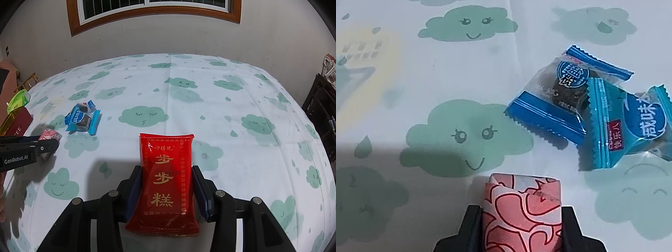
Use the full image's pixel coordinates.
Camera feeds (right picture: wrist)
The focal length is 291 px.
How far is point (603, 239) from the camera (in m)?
0.123
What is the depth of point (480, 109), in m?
0.155
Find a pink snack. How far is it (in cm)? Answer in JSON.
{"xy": [522, 238], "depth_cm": 10.0}
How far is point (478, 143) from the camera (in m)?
0.145
